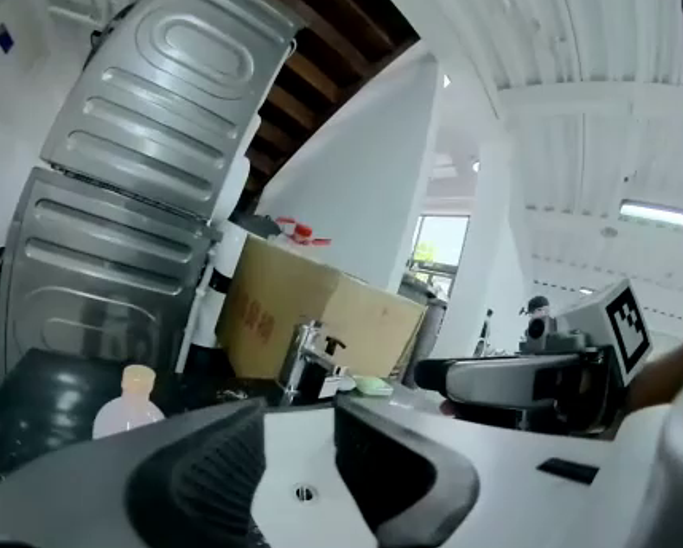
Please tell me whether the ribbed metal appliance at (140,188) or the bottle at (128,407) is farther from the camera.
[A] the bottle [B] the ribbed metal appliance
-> [B] the ribbed metal appliance
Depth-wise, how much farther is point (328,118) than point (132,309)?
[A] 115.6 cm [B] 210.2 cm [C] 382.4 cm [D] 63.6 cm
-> [A] 115.6 cm
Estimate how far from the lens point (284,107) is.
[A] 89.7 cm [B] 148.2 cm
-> [B] 148.2 cm
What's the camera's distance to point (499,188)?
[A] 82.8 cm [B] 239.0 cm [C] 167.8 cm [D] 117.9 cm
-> [C] 167.8 cm
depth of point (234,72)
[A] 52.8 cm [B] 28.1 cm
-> [A] 52.8 cm
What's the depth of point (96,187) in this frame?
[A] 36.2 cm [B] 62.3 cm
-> [A] 36.2 cm
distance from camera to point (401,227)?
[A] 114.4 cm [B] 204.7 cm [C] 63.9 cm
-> [A] 114.4 cm
